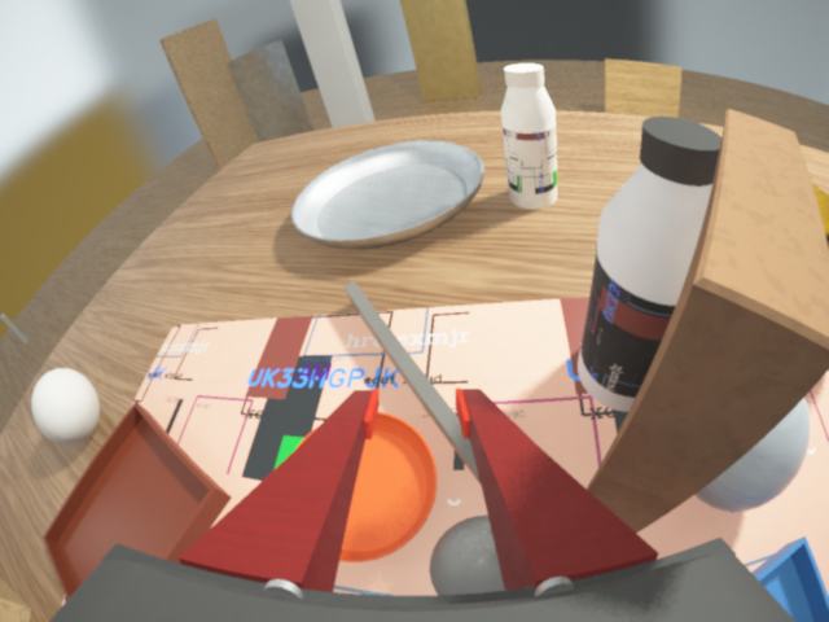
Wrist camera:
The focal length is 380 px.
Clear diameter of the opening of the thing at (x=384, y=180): 18.5 cm
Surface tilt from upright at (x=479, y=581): 69°
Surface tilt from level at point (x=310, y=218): 40°
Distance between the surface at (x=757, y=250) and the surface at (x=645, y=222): 9.1 cm
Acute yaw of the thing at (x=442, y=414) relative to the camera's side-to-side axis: 60°
